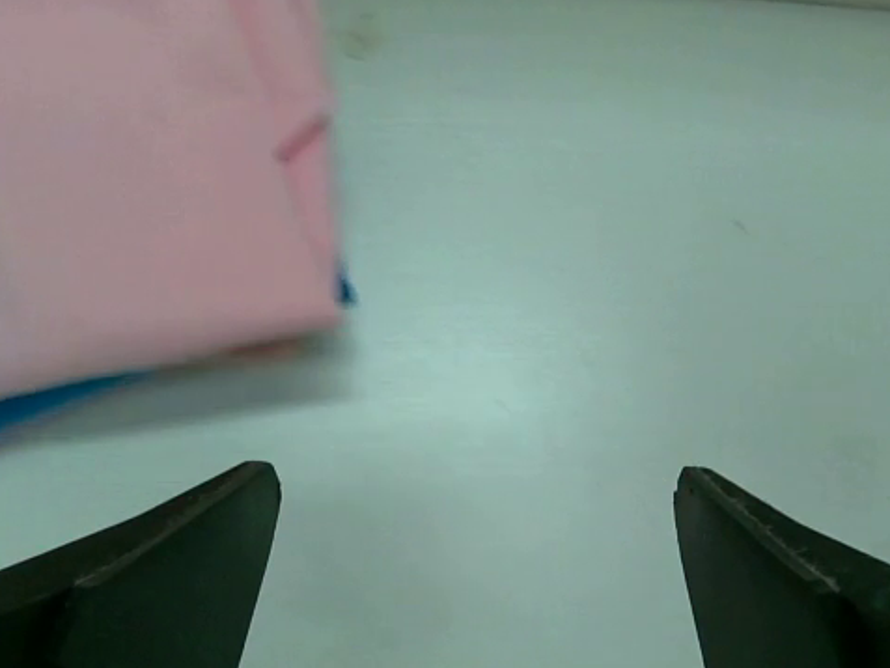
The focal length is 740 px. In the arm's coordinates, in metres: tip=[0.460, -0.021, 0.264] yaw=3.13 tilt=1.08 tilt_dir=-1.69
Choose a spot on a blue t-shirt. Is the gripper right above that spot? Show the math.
Blue t-shirt: pixel (0, 420)
Spot straight below the gripper: (402, 516)
Offset right in the picture ~ -0.196 m
Offset up in the picture ~ 0.043 m
Picture right, in the arm's axes = (cos(yaw), sin(yaw)) = (cos(3.13), sin(3.13)) = (-1.000, 0.012)
Picture up, in the arm's axes = (-sin(yaw), cos(yaw)) = (-0.012, -1.000)
Move = offset right * picture right + offset up * picture up = -0.196 * (-1.000, 0.012) + 0.043 * (-0.012, -1.000) = (0.195, -0.045) m
New position = tip + move = (0.460, -0.021) + (0.195, -0.045) = (0.655, -0.066) m
Distance to move = sqrt(0.195**2 + (-0.045)**2) = 0.200 m
Lined up (within 0.02 m)? 0.200 >= 0.02, so no
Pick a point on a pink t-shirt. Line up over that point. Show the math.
Pink t-shirt: pixel (103, 150)
Spot straight below the gripper: (402, 516)
Offset right in the picture ~ -0.136 m
Offset up in the picture ~ 0.147 m
Picture right, in the arm's axes = (cos(yaw), sin(yaw)) = (cos(3.13), sin(3.13)) = (-1.000, 0.012)
Picture up, in the arm's axes = (-sin(yaw), cos(yaw)) = (-0.012, -1.000)
Move = offset right * picture right + offset up * picture up = -0.136 * (-1.000, 0.012) + 0.147 * (-0.012, -1.000) = (0.134, -0.149) m
New position = tip + move = (0.460, -0.021) + (0.134, -0.149) = (0.594, -0.170) m
Distance to move = sqrt(0.134**2 + (-0.149)**2) = 0.200 m
Lined up already (within 0.02 m)? 0.200 >= 0.02, so no
